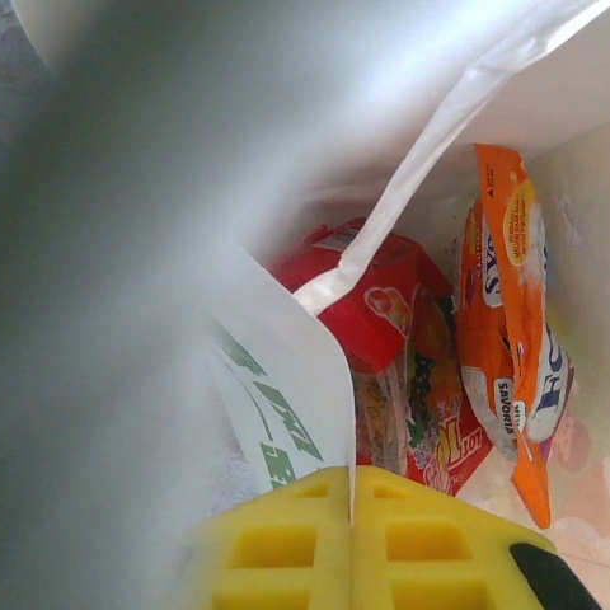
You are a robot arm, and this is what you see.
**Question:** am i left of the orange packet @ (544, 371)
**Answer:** yes

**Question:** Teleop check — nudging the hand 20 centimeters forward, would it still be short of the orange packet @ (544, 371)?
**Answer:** no

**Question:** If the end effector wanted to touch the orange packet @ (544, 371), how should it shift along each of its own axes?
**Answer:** right: 7.0 centimeters, then down: 2.5 centimeters, then forward: 8.0 centimeters

